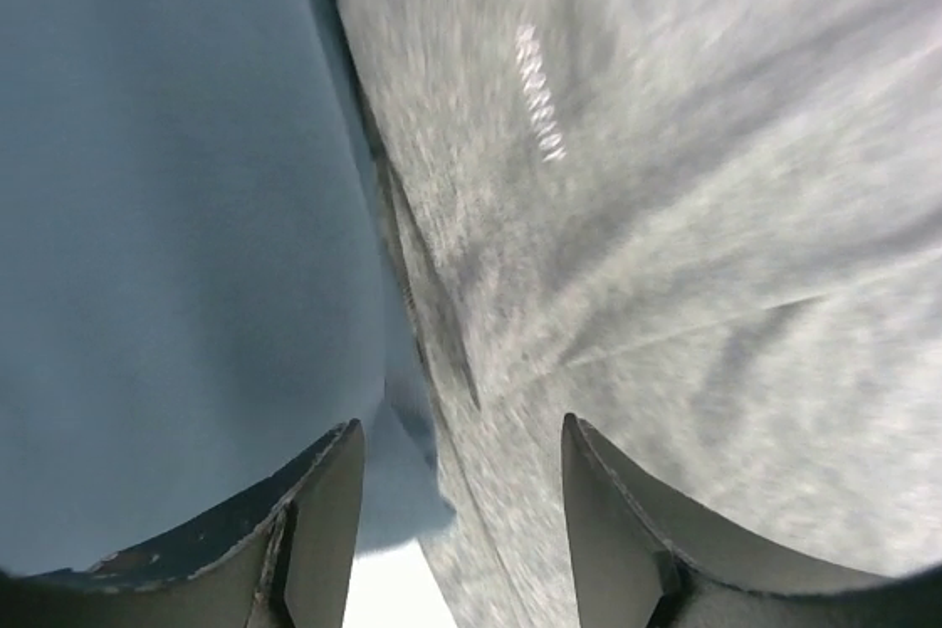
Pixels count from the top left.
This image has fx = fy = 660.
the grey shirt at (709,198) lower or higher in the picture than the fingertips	higher
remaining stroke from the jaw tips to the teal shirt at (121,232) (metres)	0.03
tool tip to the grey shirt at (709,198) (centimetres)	12
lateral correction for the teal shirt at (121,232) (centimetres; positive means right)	-7
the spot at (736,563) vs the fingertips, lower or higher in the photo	lower
